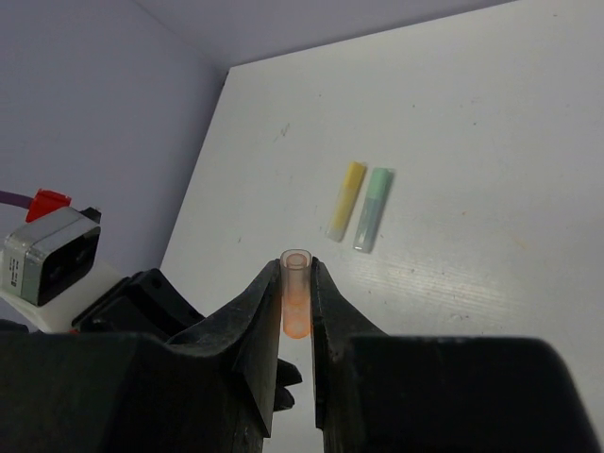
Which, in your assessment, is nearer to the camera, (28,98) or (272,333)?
(272,333)

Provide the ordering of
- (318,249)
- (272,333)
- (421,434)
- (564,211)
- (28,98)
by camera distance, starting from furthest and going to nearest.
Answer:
(28,98), (318,249), (564,211), (272,333), (421,434)

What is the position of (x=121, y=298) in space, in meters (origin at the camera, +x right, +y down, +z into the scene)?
(-0.112, 0.044, 0.218)

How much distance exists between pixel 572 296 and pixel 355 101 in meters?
0.40

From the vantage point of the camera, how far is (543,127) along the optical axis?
1.360 feet

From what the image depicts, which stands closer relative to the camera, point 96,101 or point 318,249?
point 318,249

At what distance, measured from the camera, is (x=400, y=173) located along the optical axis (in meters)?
0.51

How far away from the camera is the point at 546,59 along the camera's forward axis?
0.43 m

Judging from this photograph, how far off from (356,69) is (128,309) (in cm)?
53.6

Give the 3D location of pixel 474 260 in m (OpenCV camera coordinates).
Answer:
(0.186, 0.040, 0.418)

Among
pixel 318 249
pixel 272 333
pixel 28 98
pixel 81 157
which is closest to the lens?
pixel 272 333

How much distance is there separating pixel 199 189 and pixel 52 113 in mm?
290

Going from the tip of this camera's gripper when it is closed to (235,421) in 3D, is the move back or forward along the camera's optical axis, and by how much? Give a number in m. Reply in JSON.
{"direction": "back", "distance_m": 0.082}

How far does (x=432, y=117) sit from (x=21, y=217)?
69.3 centimetres

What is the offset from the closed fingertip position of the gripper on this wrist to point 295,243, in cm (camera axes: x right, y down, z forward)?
(-1.6, 1.2, 43.4)

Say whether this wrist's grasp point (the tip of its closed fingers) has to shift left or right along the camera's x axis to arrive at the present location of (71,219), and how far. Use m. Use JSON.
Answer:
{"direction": "left", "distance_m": 0.128}

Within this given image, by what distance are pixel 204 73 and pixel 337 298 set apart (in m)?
0.90

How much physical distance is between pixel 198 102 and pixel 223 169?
0.23 metres

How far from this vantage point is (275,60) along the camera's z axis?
0.76 meters

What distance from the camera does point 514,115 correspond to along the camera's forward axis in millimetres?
438

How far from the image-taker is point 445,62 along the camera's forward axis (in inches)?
20.32

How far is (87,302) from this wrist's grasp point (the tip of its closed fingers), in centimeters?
15.3

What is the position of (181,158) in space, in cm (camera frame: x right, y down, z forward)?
(-29.6, -15.3, 85.5)

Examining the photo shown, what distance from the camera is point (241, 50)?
79.1cm

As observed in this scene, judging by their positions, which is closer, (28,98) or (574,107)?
(574,107)

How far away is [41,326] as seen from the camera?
20.3cm

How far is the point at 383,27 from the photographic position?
60.3 cm
